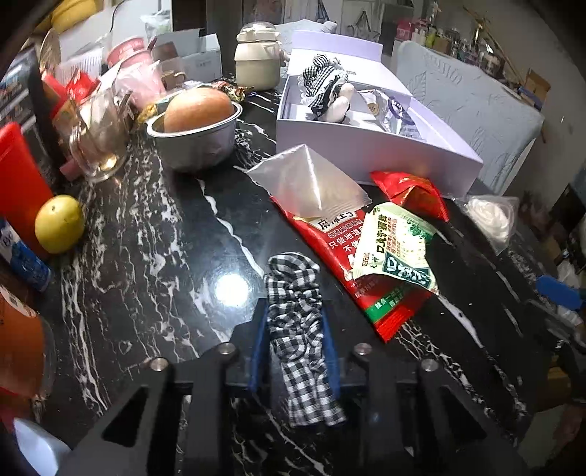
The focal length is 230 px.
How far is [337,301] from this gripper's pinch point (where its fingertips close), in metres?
0.028

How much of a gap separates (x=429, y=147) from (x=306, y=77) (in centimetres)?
20.0

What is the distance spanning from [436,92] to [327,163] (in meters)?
0.579

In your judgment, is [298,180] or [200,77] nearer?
[298,180]

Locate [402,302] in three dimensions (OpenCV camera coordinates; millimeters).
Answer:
(70, 35, 128)

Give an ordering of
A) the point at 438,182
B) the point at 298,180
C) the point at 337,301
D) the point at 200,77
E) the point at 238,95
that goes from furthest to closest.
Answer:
the point at 200,77 → the point at 238,95 → the point at 438,182 → the point at 337,301 → the point at 298,180

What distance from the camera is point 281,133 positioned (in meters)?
0.166

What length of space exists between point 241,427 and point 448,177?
0.270m

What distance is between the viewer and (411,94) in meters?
0.291

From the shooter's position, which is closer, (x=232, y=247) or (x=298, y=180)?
(x=298, y=180)

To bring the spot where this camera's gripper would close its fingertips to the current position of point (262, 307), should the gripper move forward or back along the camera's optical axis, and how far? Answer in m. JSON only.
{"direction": "back", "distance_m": 0.025}

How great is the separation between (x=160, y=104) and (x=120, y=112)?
0.228 feet

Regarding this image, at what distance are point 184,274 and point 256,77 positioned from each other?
0.422 m

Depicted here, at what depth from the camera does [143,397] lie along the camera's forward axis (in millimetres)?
51

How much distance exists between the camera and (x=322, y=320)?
10.3cm

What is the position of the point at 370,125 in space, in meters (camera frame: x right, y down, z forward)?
(0.120, -0.187, 0.293)

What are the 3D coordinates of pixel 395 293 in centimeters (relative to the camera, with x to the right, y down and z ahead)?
(6.4, 2.9, 12.8)

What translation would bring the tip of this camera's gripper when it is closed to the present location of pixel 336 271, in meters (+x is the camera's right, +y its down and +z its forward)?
(0.028, -0.020, 0.010)

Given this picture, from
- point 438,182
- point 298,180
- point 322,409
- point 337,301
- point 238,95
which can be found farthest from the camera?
point 238,95

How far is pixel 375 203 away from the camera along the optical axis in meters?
0.190

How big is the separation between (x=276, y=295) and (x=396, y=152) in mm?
162

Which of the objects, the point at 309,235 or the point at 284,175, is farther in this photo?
the point at 309,235

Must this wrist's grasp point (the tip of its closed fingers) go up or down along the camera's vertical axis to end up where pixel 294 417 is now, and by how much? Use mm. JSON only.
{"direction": "down", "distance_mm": 48}

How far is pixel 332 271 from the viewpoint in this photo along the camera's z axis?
144mm

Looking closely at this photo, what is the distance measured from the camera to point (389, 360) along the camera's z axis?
0.224 ft

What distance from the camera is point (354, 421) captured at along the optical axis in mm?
91

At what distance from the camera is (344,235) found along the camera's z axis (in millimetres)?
153
